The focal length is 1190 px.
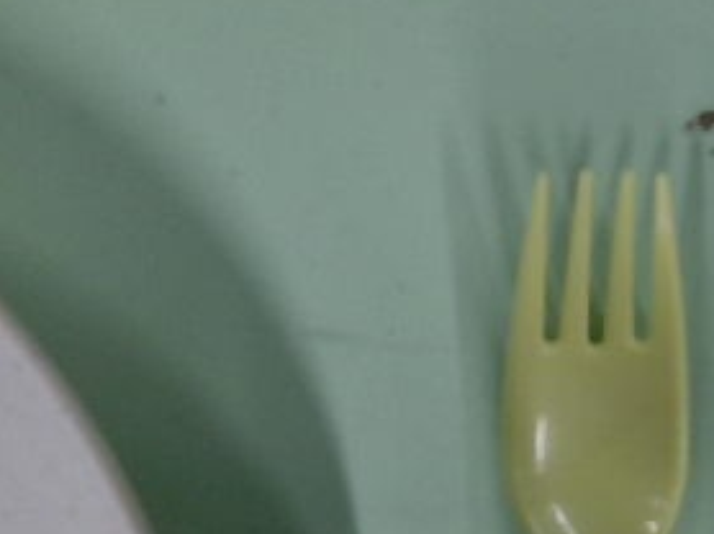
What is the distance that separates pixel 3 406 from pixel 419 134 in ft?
0.21

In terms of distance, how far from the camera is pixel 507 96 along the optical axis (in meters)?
0.16

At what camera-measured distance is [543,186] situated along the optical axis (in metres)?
0.16

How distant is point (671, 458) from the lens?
0.16 meters

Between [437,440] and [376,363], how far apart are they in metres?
0.01

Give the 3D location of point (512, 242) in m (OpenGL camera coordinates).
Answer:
(0.021, 0.003, -0.161)

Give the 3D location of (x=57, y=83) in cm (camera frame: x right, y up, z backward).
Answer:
(-3.9, 2.4, -16.6)

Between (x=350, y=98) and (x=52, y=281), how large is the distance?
4.8 cm

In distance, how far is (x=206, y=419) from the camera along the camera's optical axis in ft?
0.56

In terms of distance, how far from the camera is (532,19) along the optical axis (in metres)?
0.16

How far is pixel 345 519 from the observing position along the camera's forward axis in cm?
16.9

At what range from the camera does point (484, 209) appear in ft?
0.53

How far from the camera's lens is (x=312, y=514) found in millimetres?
169

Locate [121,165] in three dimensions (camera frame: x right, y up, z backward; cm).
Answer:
(-3.1, 1.4, -16.7)

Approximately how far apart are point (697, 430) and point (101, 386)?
8.2 cm

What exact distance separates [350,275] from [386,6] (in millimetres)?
36

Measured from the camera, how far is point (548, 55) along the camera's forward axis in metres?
0.16
